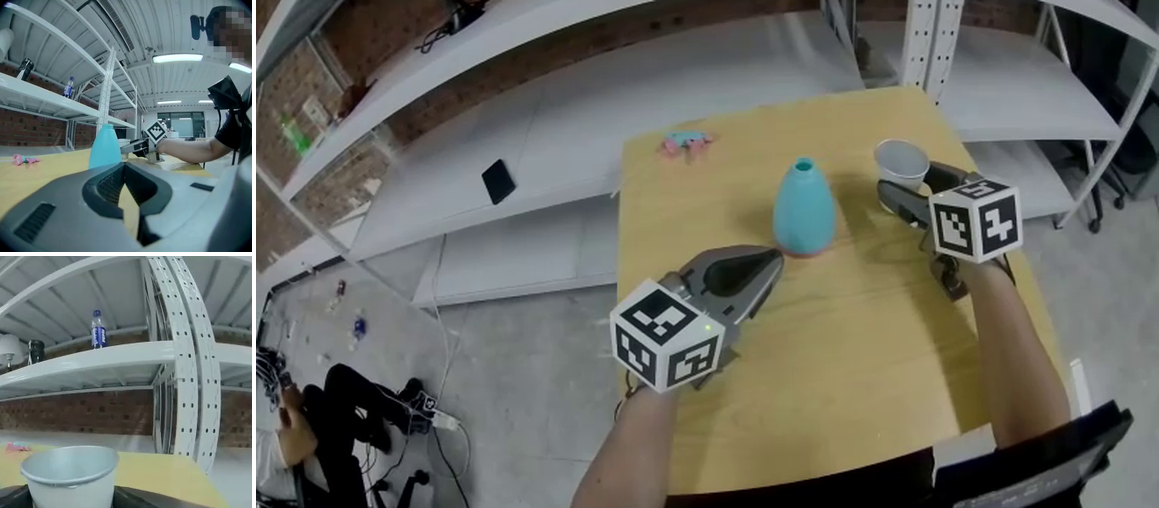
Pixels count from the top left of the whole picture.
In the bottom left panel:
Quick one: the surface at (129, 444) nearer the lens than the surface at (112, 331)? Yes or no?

Yes.

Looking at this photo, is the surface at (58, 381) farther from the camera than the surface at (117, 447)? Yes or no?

No.

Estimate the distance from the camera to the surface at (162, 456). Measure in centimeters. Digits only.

32.1

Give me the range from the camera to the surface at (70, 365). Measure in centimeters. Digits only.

37.6

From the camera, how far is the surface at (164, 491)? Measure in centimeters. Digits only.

17.4

